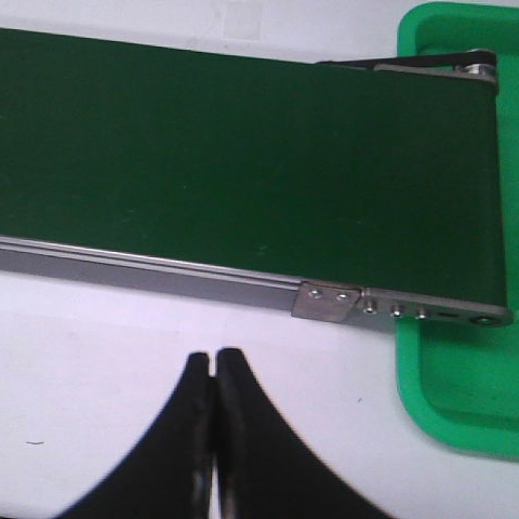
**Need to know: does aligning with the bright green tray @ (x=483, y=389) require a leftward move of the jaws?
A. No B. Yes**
A

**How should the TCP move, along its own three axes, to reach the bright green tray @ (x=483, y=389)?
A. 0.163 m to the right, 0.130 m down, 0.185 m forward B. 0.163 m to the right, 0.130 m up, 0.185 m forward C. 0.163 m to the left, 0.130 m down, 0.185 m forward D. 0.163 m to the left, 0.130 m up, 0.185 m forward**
A

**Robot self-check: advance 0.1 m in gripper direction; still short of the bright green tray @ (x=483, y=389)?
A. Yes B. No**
A

